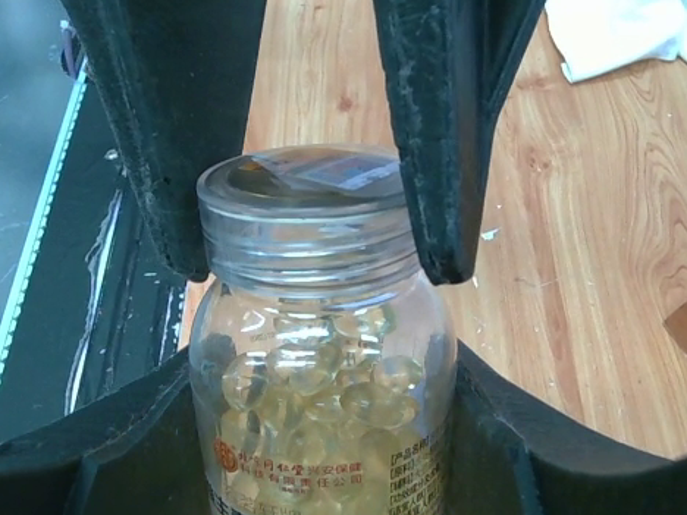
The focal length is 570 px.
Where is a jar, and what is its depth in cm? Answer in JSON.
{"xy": [323, 349], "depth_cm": 8.7}
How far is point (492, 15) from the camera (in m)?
0.08
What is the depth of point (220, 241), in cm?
8.5
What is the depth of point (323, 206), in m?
0.08
